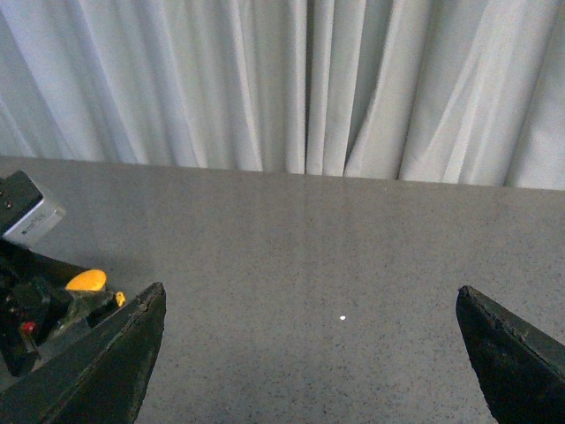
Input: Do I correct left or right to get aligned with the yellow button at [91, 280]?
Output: left
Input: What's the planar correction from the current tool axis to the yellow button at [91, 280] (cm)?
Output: left by 18.8 cm, down by 14.7 cm
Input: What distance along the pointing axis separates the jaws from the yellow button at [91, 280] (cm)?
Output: about 17.7 cm
